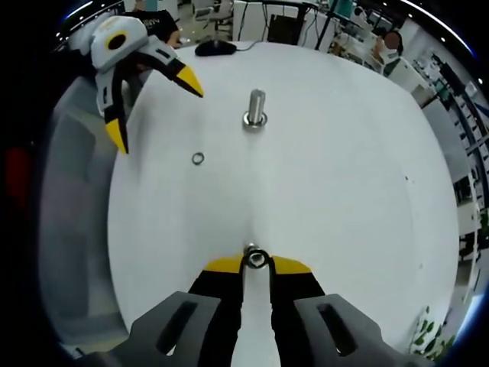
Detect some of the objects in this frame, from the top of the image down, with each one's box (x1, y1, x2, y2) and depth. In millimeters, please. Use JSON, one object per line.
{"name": "metal bolt", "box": [243, 89, 267, 128], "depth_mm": 207}
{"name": "small metal ring", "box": [243, 112, 267, 128], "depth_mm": 219}
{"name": "small metal ring", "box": [192, 152, 205, 166], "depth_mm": 214}

